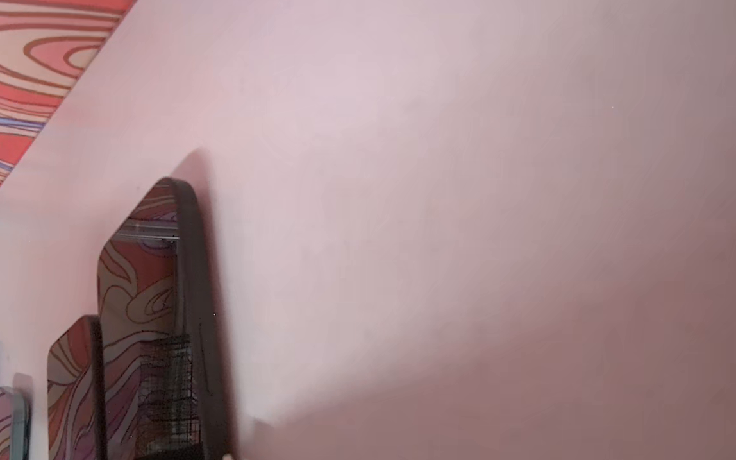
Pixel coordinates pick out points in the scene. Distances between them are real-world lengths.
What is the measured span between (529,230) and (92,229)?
204 millimetres

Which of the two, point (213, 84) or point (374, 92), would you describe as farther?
point (213, 84)

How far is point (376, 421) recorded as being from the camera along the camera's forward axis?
8.4 cm

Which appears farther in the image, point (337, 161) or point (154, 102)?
point (154, 102)

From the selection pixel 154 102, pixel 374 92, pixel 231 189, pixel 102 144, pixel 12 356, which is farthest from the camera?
pixel 12 356

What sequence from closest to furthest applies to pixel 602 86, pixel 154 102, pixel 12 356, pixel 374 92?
1. pixel 602 86
2. pixel 374 92
3. pixel 154 102
4. pixel 12 356

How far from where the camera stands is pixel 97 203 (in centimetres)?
19.4

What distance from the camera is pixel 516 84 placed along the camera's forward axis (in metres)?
0.079

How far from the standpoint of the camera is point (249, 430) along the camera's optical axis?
105mm

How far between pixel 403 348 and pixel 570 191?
3.5 cm

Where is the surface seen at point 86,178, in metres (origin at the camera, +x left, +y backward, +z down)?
(0.153, -0.209, -0.028)

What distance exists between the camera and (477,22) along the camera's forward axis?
8.5 cm

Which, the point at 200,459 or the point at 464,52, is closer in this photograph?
the point at 464,52

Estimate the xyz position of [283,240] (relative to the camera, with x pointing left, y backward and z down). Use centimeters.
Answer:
(2.2, -10.6, 0.2)

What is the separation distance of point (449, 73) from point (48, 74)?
0.341 metres

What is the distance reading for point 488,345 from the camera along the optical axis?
2.93 inches

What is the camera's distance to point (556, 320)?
70mm

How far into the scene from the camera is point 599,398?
0.066 meters

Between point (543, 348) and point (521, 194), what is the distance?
0.022 m

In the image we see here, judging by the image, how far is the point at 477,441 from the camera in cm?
7.3

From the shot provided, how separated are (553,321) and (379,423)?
0.114ft

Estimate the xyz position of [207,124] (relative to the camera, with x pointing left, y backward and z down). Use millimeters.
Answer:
(53, -137, -33)

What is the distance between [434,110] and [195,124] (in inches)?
3.59
